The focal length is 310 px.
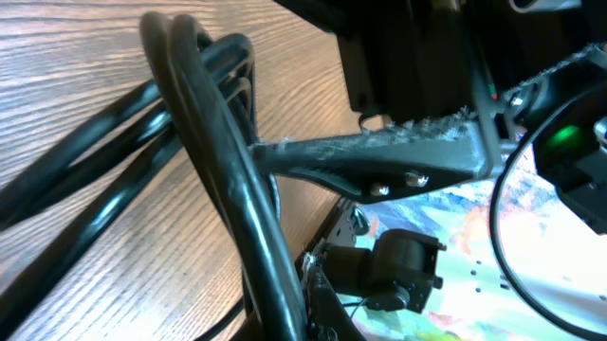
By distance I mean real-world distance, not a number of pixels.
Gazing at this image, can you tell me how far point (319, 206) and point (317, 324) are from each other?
41.8cm

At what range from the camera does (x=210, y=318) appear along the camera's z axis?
0.973 ft

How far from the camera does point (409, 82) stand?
0.142m

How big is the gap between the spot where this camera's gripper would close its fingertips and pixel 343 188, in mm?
53

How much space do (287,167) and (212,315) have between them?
0.835 feet

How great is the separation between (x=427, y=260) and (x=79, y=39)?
37.9 cm

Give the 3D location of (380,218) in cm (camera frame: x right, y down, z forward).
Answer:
(26.4, 16.4, 106.6)

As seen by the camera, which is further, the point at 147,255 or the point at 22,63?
the point at 147,255

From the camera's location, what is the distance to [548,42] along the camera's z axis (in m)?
0.104

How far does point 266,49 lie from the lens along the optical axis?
39.6cm

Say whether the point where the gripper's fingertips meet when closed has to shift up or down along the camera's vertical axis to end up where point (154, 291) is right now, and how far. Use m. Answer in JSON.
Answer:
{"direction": "down", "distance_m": 0.066}

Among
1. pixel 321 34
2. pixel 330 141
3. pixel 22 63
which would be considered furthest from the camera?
pixel 321 34

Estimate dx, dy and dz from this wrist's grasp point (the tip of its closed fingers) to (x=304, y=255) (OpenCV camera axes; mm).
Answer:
(2, 83, 332)

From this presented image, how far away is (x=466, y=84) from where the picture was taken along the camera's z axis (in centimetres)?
11.7

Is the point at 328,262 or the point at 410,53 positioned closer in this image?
the point at 410,53

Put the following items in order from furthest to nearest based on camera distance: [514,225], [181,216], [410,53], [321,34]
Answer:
[514,225] → [321,34] → [181,216] → [410,53]

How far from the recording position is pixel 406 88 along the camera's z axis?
144 millimetres

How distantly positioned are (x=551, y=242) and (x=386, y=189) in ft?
3.128

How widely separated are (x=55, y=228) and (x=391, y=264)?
0.301 m

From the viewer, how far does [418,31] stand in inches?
5.27

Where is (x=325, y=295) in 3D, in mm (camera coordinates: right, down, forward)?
(5, 29, 72)

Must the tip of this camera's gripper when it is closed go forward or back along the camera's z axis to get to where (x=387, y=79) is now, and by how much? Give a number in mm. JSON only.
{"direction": "forward", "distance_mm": 60}

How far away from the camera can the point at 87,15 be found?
224 mm

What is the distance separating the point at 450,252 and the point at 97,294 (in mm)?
344

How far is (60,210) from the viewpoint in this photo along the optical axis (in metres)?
0.203

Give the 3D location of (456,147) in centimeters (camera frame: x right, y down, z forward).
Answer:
(5.4, -0.8, 10.9)

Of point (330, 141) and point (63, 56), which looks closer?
point (330, 141)
